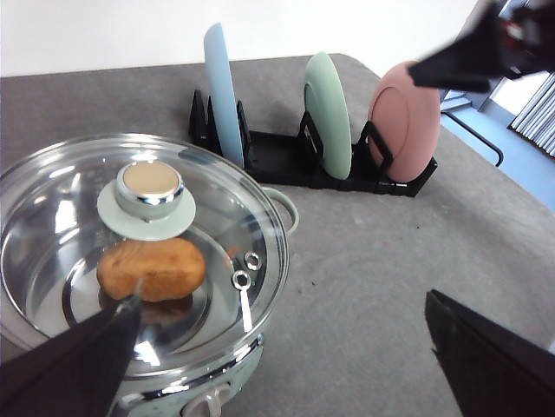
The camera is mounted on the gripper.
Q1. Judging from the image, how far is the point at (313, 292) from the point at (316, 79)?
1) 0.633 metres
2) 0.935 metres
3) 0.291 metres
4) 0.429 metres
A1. 3) 0.291 metres

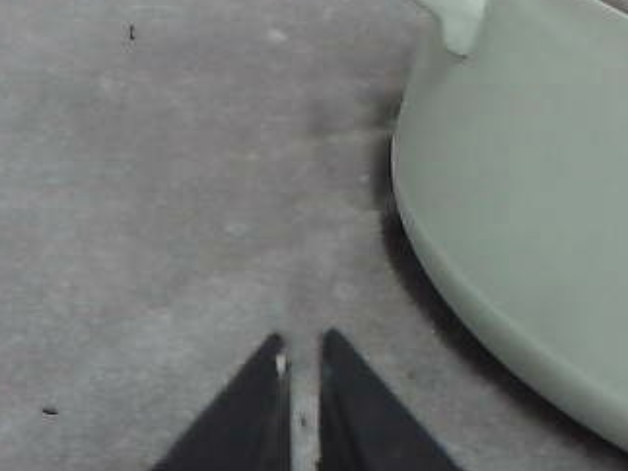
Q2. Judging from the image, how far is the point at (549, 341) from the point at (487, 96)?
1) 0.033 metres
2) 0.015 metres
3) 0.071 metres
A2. 3) 0.071 metres

